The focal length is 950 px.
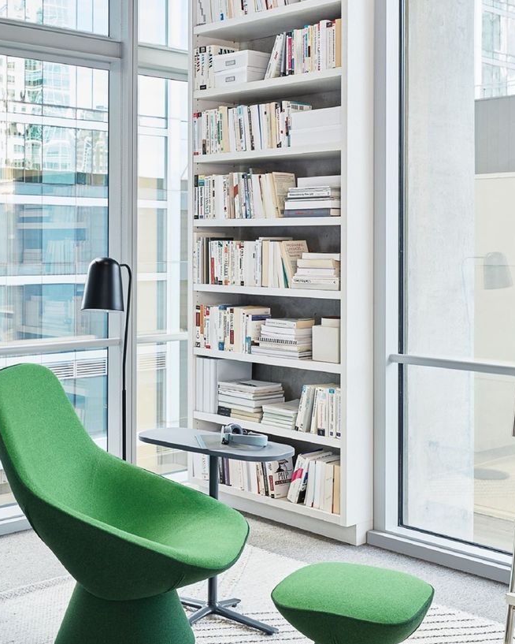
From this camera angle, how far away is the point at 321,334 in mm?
4185

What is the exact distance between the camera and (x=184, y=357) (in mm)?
5096

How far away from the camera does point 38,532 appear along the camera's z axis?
9.39 feet

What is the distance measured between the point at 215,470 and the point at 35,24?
2.28m

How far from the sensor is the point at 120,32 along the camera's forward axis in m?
4.63

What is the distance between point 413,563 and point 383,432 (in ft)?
1.83

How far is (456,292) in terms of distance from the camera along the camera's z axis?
3960 millimetres

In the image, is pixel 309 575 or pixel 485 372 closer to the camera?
pixel 309 575

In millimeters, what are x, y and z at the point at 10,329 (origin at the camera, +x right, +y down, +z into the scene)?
(-1129, 36, 4292)

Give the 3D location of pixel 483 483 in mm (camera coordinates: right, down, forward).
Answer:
(910, 651, 3917)

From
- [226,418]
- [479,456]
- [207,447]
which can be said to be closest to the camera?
[207,447]

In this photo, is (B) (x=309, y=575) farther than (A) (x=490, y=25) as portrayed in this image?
No

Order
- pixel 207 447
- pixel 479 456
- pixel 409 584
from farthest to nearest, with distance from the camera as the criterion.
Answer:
pixel 479 456, pixel 207 447, pixel 409 584

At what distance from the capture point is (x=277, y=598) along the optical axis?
2.65 metres

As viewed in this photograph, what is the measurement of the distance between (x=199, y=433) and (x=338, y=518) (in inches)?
36.3

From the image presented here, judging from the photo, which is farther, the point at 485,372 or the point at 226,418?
the point at 226,418

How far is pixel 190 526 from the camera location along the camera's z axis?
3.13 m

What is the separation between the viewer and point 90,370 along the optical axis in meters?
4.64

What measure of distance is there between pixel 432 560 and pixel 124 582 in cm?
166

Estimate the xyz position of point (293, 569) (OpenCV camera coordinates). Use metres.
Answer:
(0.14, 1.00, 3.88)

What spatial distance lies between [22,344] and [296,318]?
1.32 m

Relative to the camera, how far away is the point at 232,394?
4.61 metres
